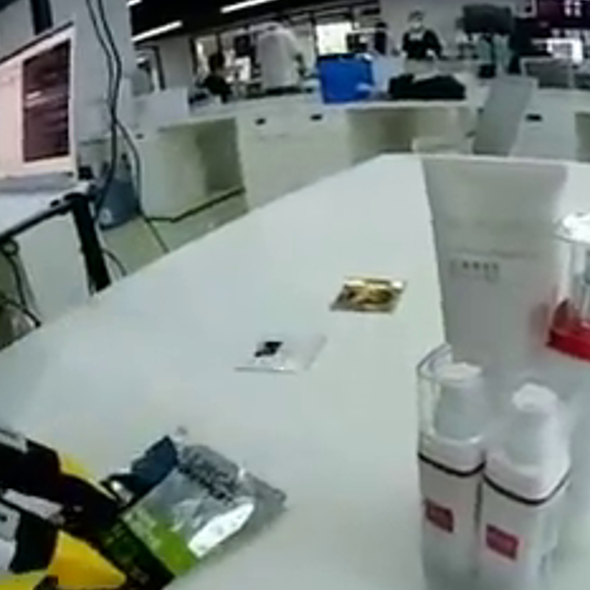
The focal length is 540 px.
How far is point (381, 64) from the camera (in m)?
2.84
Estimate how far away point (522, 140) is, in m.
2.16
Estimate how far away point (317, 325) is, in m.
0.50
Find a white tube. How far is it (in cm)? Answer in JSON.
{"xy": [492, 208], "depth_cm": 20.8}
